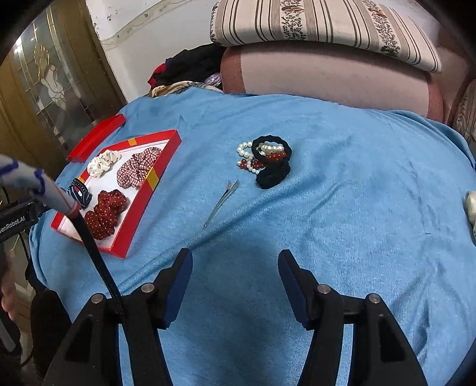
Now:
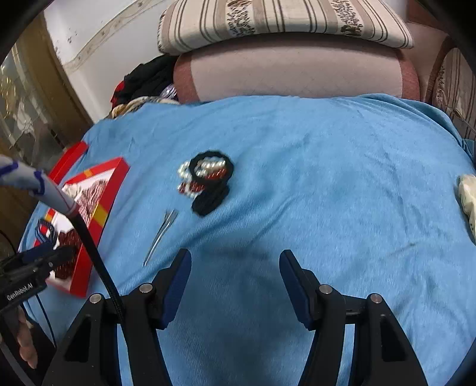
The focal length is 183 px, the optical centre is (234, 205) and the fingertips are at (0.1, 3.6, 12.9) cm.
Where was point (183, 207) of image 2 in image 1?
[244, 179]
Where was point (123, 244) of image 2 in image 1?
[181, 206]
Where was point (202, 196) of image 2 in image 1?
[265, 172]
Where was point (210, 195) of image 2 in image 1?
[272, 172]
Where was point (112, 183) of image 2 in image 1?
[166, 152]
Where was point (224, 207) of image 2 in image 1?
[285, 183]
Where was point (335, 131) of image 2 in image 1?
[371, 138]
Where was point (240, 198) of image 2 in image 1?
[299, 178]
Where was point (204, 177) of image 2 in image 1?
[266, 156]
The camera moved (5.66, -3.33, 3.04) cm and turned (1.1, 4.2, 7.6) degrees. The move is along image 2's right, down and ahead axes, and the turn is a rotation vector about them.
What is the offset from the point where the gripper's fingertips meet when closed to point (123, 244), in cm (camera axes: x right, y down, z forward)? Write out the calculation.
Match in image 1: (181, 206)
Lens distortion: too large to triangulate
Depth by eye ≈ 20.7 cm
Right of the camera ≈ -14.8 cm
Down from the camera ≈ 5.2 cm
From the fingertips = (right, down, depth) − fingertips = (-14.8, 5.2, 20.7) − (0.1, 3.6, 12.9) = (-14.9, 1.6, 7.8) cm
Is that point where the fingertips would close? no
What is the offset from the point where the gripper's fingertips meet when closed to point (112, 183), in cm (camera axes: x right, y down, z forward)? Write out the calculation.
Match in image 1: (166, 152)
Lens distortion: too large to triangulate
Depth by eye ≈ 26.6 cm
Right of the camera ≈ -21.3 cm
Down from the camera ≈ -3.7 cm
From the fingertips = (right, down, depth) − fingertips = (-21.3, -3.7, 26.6) − (0.1, 3.6, 12.9) = (-21.4, -7.3, 13.7) cm
Is that point where the fingertips would close? no
